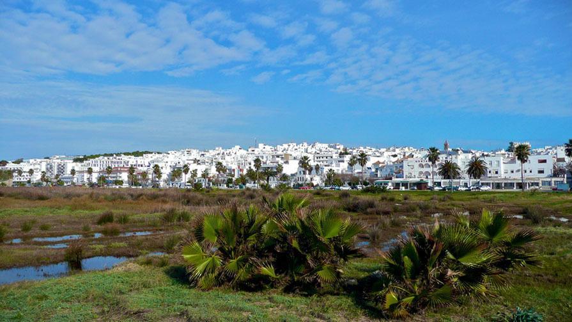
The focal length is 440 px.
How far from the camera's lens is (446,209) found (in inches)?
1799

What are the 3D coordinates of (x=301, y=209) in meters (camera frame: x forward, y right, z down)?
(12.70, 0.44, 1.37)

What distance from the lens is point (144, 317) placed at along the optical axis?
9781 mm

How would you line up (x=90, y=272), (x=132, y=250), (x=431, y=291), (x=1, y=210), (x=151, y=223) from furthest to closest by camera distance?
(x=1, y=210)
(x=151, y=223)
(x=132, y=250)
(x=90, y=272)
(x=431, y=291)

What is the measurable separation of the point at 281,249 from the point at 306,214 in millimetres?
1253

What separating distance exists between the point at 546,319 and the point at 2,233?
2815 cm

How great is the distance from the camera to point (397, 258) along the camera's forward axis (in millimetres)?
10375

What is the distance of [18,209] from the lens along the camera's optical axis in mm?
45125

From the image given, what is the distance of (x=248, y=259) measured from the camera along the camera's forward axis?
41.0ft

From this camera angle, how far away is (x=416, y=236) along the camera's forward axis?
35.2 ft

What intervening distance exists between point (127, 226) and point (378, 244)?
1980 cm

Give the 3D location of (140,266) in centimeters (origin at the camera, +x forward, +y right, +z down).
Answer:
(1611, -529, 383)

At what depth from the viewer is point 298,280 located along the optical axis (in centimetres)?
1222

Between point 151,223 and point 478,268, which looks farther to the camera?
point 151,223

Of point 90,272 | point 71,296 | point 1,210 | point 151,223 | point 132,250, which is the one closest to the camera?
point 71,296

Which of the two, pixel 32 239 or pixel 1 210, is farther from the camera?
pixel 1 210

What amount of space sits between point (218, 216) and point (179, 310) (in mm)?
3365

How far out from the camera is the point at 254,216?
43.8 ft

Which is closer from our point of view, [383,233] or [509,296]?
[509,296]

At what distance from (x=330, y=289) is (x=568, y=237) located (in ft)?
46.7

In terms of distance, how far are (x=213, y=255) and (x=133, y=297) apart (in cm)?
234

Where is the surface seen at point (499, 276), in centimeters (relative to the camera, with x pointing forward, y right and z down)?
(1097, 528, 284)

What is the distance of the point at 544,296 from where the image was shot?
11258 mm
